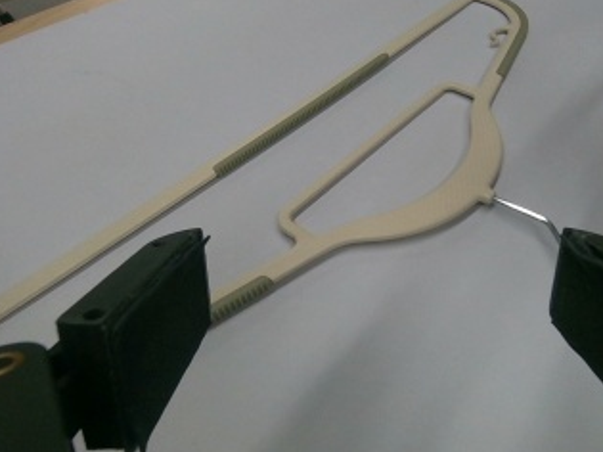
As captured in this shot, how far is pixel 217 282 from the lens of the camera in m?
0.185

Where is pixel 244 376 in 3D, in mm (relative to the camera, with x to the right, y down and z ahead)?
(-21, 56, 157)

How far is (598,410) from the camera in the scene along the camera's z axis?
0.133m

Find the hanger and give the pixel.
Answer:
[448, 202]

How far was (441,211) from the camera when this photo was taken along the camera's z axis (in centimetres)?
19.3

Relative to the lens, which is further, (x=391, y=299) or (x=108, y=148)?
(x=108, y=148)

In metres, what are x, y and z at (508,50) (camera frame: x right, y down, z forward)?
(0.144, -0.122, 0.277)

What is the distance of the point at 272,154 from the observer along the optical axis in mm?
236

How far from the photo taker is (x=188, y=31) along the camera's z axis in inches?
13.40

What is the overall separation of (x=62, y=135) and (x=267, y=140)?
0.130 meters

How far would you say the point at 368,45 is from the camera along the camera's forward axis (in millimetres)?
302

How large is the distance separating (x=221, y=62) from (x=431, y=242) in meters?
0.208

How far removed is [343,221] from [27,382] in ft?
0.497

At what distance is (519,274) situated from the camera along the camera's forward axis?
17.0 centimetres

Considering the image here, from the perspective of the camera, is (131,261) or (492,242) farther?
(492,242)

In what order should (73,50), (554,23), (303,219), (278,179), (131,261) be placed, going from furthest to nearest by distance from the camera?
1. (73,50)
2. (554,23)
3. (278,179)
4. (303,219)
5. (131,261)

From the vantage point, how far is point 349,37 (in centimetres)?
31.2

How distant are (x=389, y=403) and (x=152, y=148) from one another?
0.624 feet
